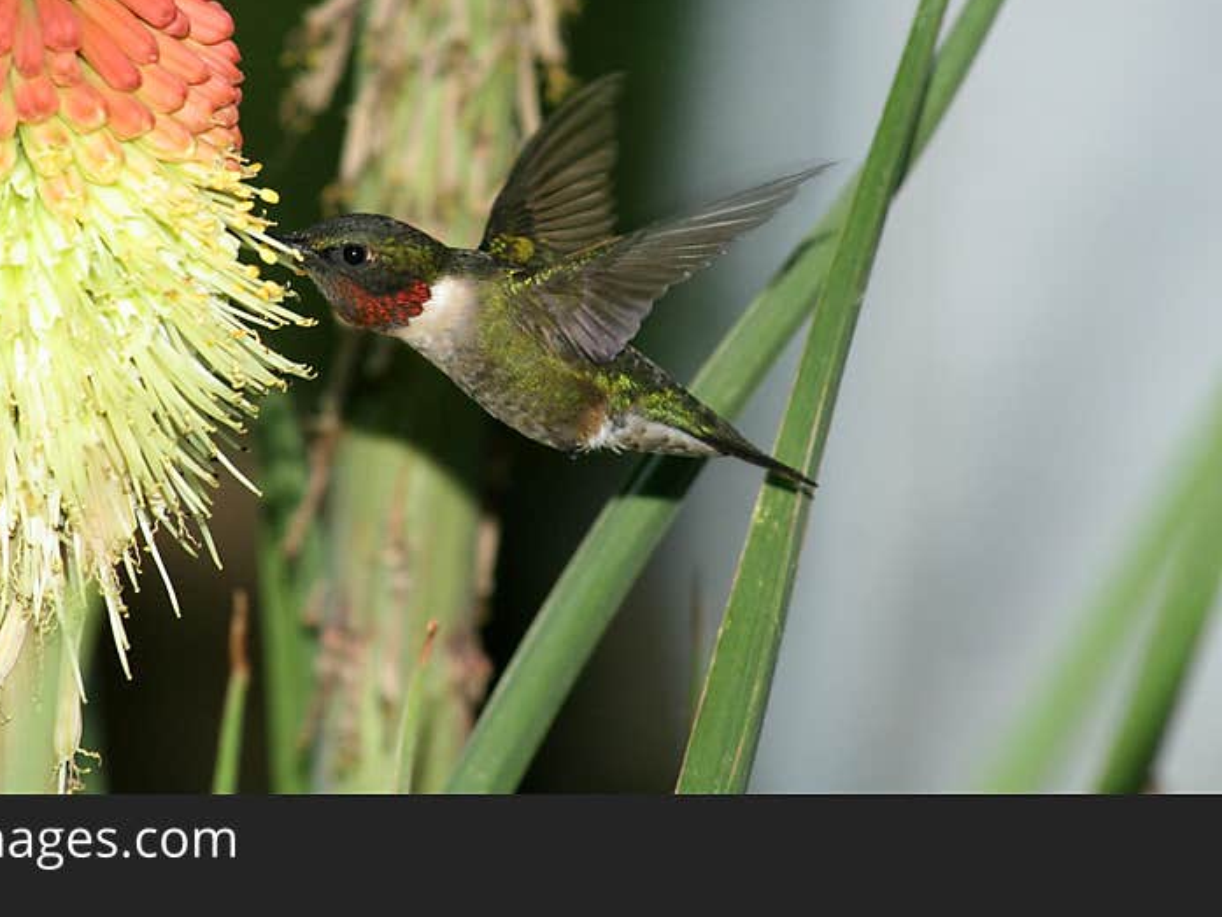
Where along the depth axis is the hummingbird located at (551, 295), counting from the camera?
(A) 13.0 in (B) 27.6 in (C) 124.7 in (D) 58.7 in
A
